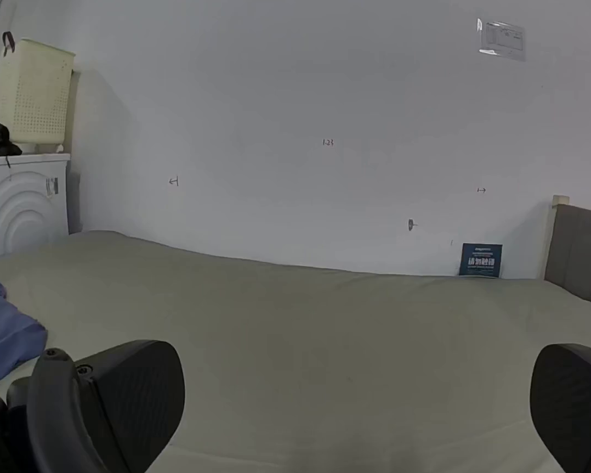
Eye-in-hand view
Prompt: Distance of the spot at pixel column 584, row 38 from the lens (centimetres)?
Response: 76.4 centimetres

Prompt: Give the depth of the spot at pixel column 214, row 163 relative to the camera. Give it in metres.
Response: 1.216 metres

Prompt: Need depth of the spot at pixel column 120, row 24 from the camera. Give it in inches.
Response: 46.4 inches

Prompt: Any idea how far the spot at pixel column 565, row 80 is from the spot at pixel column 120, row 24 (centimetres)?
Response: 212.3 centimetres

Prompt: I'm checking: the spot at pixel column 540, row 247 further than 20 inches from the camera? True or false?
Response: True

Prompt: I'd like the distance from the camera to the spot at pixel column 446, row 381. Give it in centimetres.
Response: 50.6 centimetres

